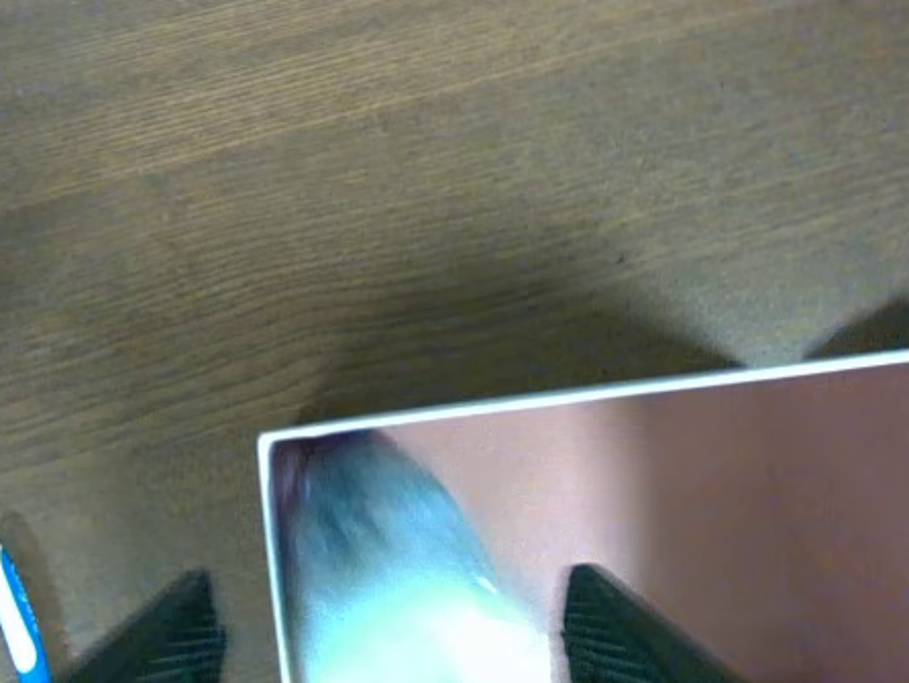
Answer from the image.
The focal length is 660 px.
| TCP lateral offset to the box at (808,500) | Right by 15.6 cm |
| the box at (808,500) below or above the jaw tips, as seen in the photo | Above |
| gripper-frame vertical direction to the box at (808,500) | Down |
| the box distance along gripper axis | 13.2 cm |
